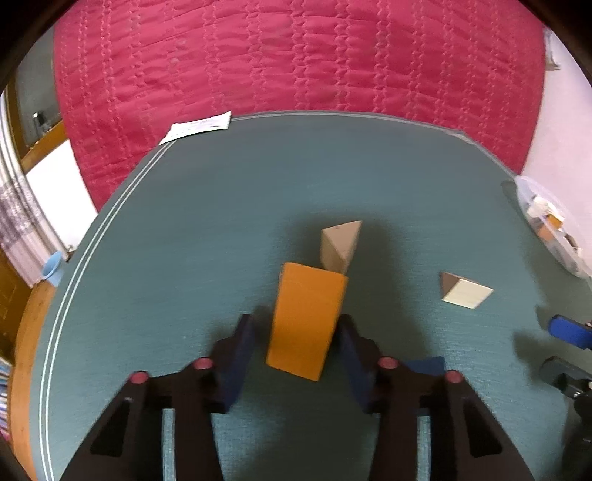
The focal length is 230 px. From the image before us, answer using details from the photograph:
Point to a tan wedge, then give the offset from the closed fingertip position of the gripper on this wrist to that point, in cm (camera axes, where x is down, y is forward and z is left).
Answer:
(342,245), offset (-4.3, -0.1, -2.6)

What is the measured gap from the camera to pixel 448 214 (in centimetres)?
19.9

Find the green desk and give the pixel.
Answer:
(207, 221)

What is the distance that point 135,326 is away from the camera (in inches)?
4.95

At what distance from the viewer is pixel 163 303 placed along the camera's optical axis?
139 mm

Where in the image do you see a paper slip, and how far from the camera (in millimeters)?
(195,127), 381 millimeters

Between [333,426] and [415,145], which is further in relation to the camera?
[415,145]

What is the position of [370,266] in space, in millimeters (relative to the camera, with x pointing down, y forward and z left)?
(5, 157, -52)

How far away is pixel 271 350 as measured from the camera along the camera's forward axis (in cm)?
11.2

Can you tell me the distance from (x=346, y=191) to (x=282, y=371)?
175 mm

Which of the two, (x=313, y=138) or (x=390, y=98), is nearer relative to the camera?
(x=313, y=138)

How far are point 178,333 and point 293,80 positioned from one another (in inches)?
21.35

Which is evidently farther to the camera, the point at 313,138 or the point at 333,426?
the point at 313,138

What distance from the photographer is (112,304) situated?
13.5 cm

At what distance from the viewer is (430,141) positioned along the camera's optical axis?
34.7 centimetres

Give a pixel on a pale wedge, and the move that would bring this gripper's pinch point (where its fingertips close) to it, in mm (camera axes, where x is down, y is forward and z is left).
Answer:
(466,291), offset (-14, -10, -112)

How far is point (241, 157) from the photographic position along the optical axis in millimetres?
277

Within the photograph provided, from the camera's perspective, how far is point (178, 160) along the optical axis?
0.957 ft

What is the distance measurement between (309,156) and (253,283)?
0.198 m

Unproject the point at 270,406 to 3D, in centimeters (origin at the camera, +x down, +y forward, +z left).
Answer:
(7.5, 10.0, 1.4)

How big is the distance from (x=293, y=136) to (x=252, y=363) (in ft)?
1.074
